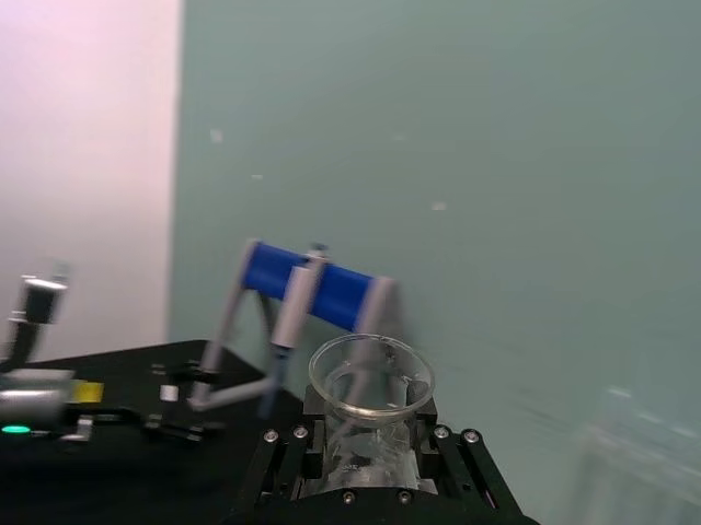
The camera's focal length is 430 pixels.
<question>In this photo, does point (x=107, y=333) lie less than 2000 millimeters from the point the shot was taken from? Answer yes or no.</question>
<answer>yes</answer>
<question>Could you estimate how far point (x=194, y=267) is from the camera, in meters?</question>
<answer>1.038 meters</answer>
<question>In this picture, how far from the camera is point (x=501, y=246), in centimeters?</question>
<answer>47.9 centimeters</answer>
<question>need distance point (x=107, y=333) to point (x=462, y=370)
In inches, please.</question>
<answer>37.1 inches</answer>
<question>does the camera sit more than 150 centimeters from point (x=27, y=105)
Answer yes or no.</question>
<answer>no</answer>
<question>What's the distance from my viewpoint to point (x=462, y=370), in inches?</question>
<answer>20.4 inches</answer>
